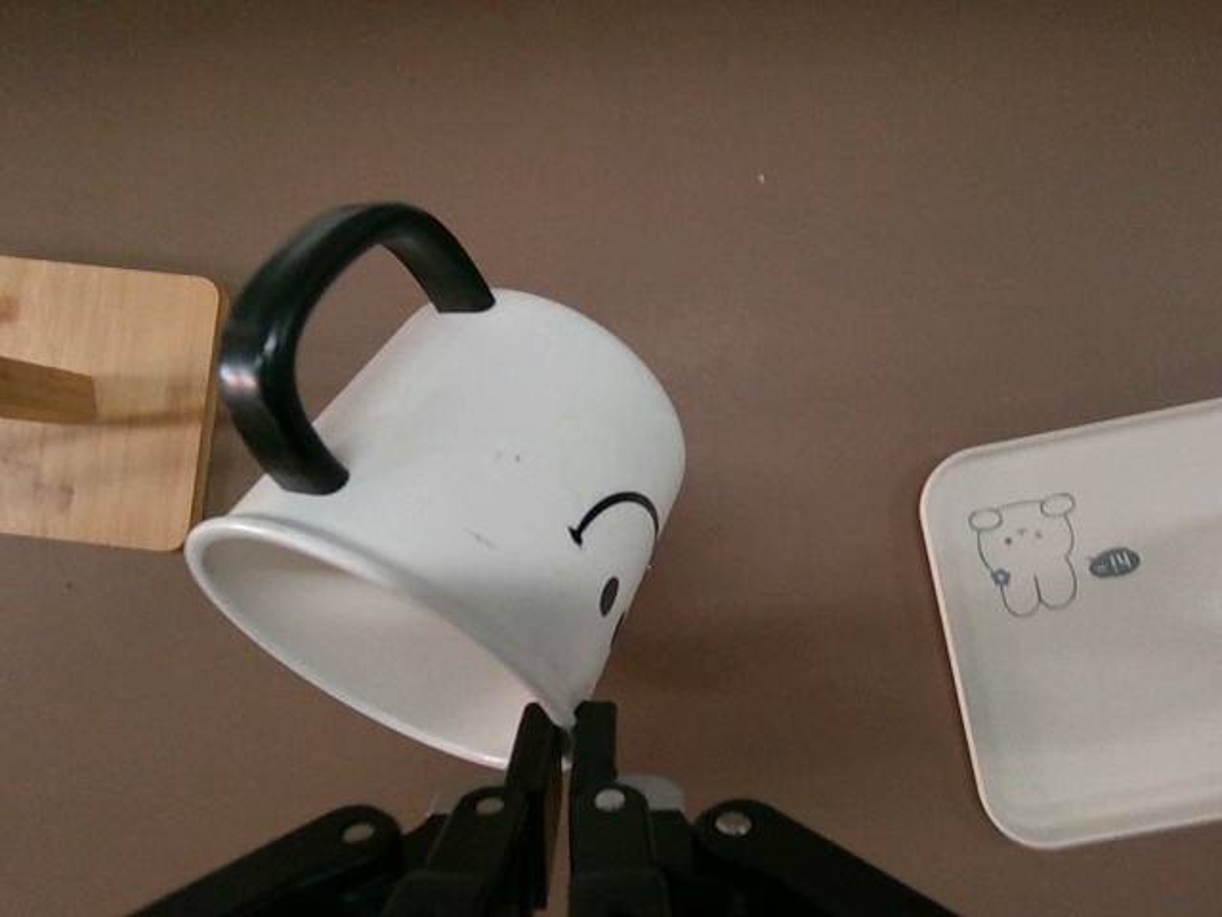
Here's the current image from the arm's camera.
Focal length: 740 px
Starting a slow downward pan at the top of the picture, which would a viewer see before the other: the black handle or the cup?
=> the black handle
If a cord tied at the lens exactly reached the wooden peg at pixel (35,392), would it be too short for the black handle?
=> no
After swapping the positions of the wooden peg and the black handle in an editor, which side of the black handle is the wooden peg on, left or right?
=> right
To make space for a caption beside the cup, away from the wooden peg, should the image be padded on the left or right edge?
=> right
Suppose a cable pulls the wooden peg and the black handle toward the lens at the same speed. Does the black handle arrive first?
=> yes
